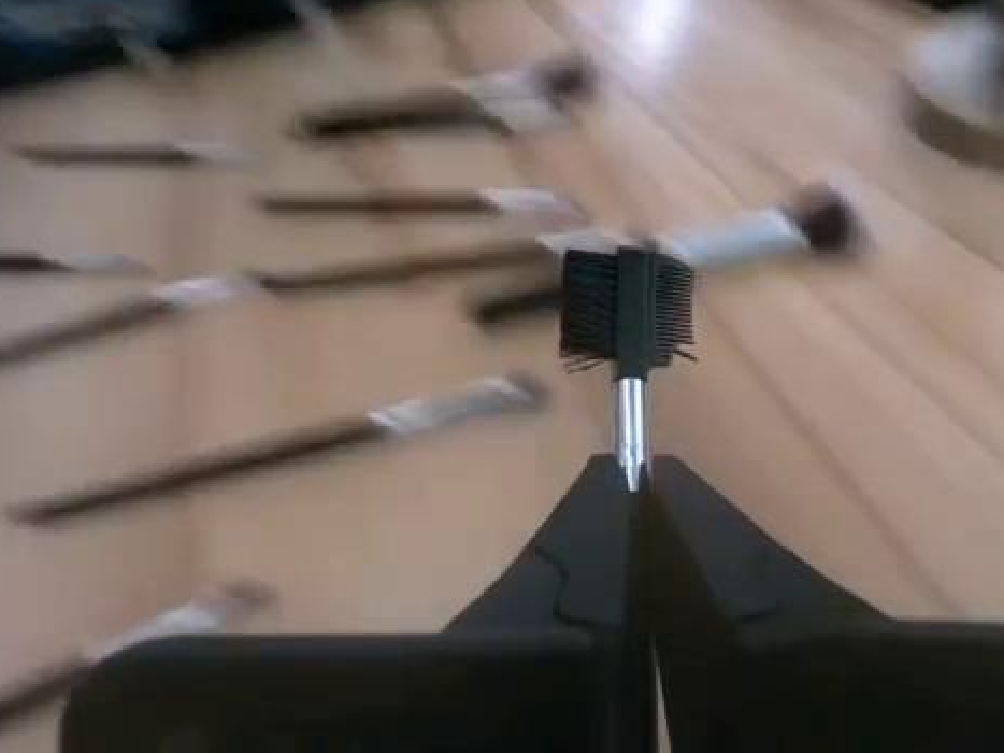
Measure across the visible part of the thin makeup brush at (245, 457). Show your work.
True span ≈ 15.7 cm
Endpoints: (9, 514), (542, 386)
Span in the image = √((542 - 9)² + (514 - 386)²) = 548 px
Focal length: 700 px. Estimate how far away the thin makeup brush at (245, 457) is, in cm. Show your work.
Depth = focal length · true span / span in the image = 700 · 15.7 / 548 = 20.1 cm
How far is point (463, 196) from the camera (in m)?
0.289
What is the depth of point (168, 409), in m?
0.220
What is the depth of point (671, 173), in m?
0.285
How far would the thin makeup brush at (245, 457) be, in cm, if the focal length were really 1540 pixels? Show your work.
Depth = focal length · true span / span in the image = 1540 · 15.7 / 548 = 44.1 cm
